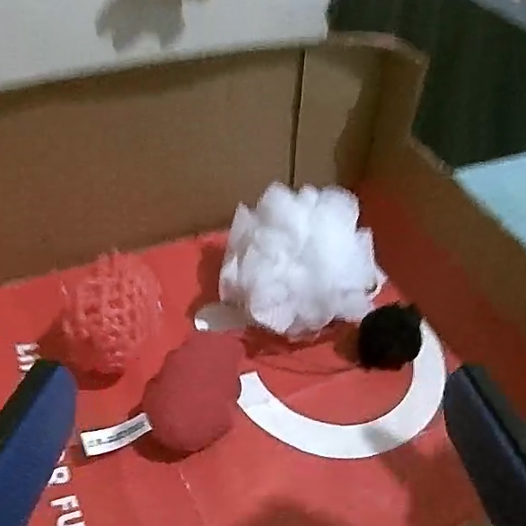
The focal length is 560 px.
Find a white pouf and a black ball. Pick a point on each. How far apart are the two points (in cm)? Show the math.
White pouf: pixel (301, 268), depth ≈ 30.4 cm
Black ball: pixel (388, 336), depth ≈ 30.3 cm
Gap in the image plane ≈ 6.3 cm
Depth gap = 30.4 − 30.3 = 0.1 cm
Straight-line distance = √(gap in the image plane² + depth gap²) = √(6.3² + 0.1²) = 6.3 cm
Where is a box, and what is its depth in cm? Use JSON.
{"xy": [494, 268], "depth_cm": 31.6}
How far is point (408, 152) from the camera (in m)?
0.371
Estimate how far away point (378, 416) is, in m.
0.289
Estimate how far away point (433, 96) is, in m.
1.034
